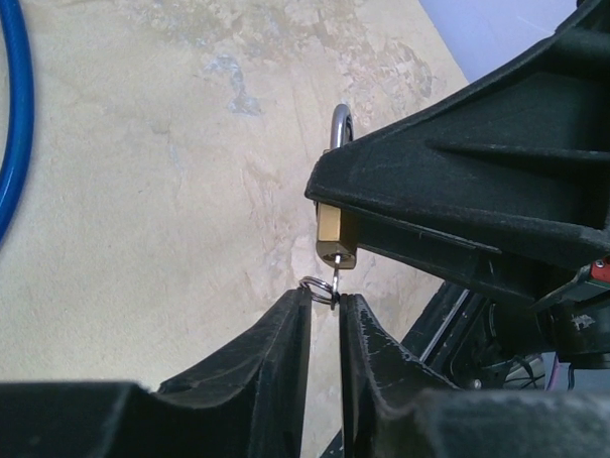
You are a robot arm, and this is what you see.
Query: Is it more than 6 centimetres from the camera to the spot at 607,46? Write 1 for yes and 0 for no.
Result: 1
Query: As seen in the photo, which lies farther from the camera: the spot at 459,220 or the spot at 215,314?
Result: The spot at 215,314.
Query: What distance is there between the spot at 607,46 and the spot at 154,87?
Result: Roughly 29 centimetres.
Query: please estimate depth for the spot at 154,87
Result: Roughly 33 centimetres.
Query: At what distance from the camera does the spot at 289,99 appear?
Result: Roughly 39 centimetres.
